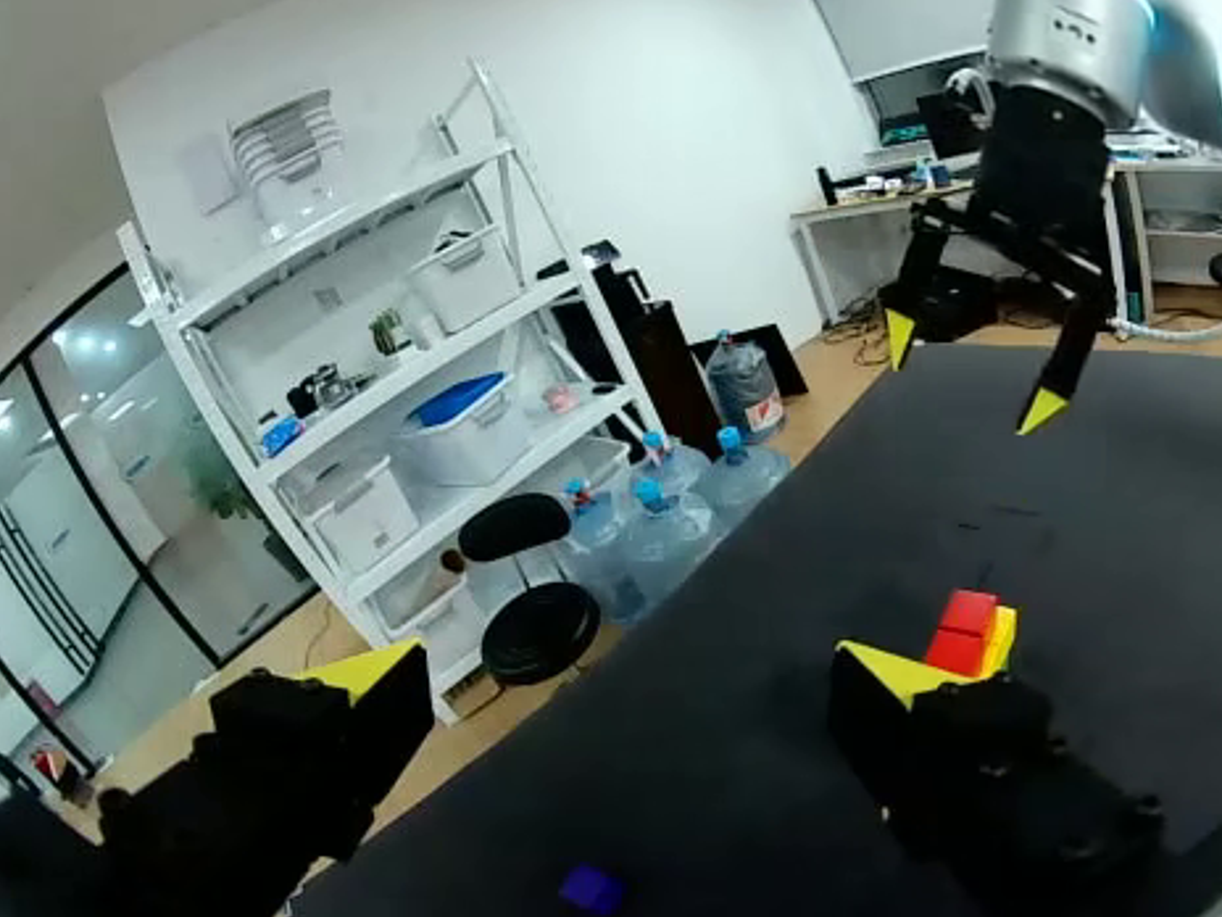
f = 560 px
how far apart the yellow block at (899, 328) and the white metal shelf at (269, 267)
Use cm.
143 cm
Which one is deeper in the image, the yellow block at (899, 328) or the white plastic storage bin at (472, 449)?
The white plastic storage bin
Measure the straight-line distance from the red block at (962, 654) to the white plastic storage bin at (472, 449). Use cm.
139 cm
